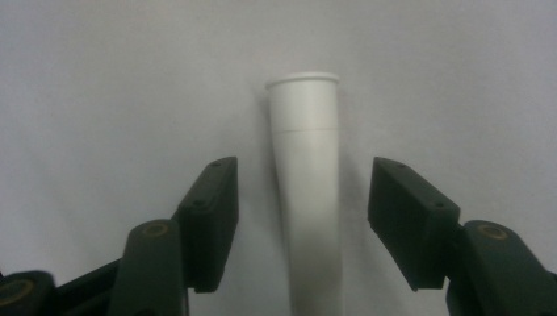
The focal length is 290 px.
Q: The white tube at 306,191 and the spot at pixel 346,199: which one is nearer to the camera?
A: the white tube at 306,191
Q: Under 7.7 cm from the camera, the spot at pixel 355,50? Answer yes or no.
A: no
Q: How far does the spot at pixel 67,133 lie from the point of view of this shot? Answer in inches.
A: 4.8 in
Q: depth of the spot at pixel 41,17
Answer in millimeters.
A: 118 mm
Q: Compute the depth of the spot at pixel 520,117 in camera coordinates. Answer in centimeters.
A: 12.5 cm
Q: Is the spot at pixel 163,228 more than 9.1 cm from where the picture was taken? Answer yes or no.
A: no
